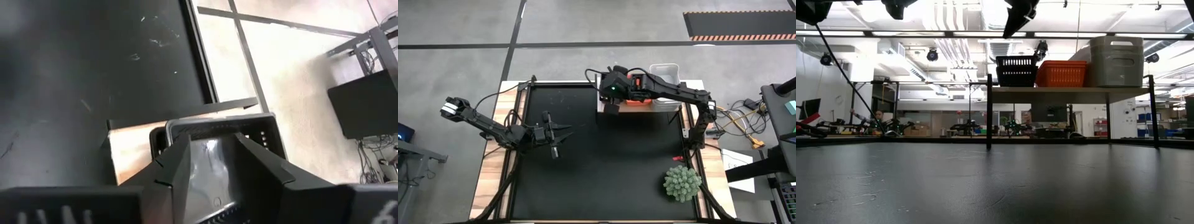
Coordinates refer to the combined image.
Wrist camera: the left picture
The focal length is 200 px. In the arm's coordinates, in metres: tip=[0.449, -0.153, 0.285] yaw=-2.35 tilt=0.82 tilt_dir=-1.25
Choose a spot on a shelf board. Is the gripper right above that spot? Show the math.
Shelf board: pixel (130, 149)
Where the gripper would land: (131, 173)
Gap right in the picture ≈ -0.027 m
Gap up in the picture ≈ 0.017 m
Picture right, in the arm's axes = (cos(yaw), sin(yaw)) = (cos(-2.35), sin(-2.35)) = (-0.703, -0.711)
Picture up, in the arm's axes = (-sin(yaw), cos(yaw)) = (0.711, -0.703)
Move = gap right × picture right + gap up × picture up = -0.027 × (-0.703, -0.711) + 0.017 × (0.711, -0.703) = (0.031, 0.007) m
New position = tip + move = (0.449, -0.153) + (0.031, 0.007) = (0.480, -0.146) m
Length of the move = √(0.031² + 0.007²) = 0.032 m
Lined up (within 0.02 m)? 0.032 ≥ 0.02, so no
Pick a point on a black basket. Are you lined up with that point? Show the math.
Black basket: pixel (268, 134)
Where the gripper would land: (131, 173)
Gap right in the picture ≈ 0.128 m
Gap up in the picture ≈ 0.040 m
Picture right, in the arm's axes = (cos(yaw), sin(yaw)) = (cos(-2.35), sin(-2.35)) = (-0.703, -0.711)
Picture up, in the arm's axes = (-sin(yaw), cos(yaw)) = (0.711, -0.703)
Move = gap right × picture right + gap up × picture up = 0.128 × (-0.703, -0.711) + 0.040 × (0.711, -0.703) = (-0.062, -0.119) m
New position = tip + move = (0.449, -0.153) + (-0.062, -0.119) = (0.387, -0.272) m
Length of the move = √((-0.062)² + (-0.119)²) = 0.134 m
Lined up (within 0.02 m)? 0.134 ≥ 0.02, so no
